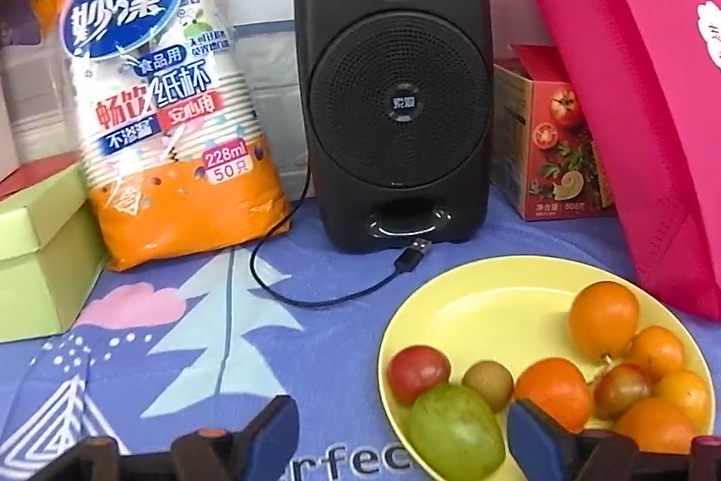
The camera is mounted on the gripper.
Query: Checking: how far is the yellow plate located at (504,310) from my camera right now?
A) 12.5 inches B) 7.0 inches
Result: A
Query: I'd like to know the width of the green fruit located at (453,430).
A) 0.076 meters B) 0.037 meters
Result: B
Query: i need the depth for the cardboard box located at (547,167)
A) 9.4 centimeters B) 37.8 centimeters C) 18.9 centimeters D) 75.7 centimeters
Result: B
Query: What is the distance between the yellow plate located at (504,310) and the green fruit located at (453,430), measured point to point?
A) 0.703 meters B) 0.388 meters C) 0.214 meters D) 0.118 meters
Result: D
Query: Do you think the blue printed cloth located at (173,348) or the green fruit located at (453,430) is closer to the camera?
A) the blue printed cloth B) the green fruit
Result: B
